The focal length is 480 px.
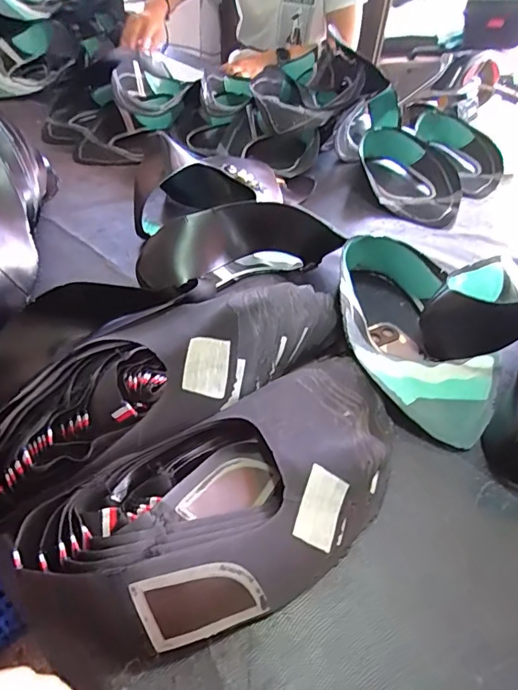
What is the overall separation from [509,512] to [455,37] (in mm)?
2542

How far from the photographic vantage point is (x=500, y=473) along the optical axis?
0.398 meters

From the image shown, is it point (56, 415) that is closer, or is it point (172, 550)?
point (172, 550)

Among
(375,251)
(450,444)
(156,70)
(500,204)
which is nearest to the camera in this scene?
(450,444)

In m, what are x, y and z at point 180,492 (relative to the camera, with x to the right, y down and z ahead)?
(-0.049, 0.092, 0.299)

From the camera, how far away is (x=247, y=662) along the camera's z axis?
27.9cm

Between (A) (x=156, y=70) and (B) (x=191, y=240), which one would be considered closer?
(B) (x=191, y=240)

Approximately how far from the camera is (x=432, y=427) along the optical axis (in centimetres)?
41.6

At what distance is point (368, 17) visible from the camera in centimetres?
190.4

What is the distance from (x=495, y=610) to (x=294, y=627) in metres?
0.135

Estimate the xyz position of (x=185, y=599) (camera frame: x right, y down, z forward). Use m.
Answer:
(-0.041, 0.144, 0.271)

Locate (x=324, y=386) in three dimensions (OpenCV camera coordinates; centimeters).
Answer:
(5.4, 3.4, 39.9)

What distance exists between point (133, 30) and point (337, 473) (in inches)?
42.23

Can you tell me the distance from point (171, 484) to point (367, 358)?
0.223 m

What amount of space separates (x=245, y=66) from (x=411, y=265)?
916 mm

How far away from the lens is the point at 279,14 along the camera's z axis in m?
1.281

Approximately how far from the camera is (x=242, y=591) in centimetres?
28.9

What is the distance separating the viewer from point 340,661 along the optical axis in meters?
0.282

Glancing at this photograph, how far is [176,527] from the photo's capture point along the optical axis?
0.282 metres

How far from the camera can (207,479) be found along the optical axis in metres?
0.318

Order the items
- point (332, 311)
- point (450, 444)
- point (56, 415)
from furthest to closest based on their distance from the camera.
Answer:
point (332, 311)
point (450, 444)
point (56, 415)

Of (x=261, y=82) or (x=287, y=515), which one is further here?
(x=261, y=82)

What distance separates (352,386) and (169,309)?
0.172 m
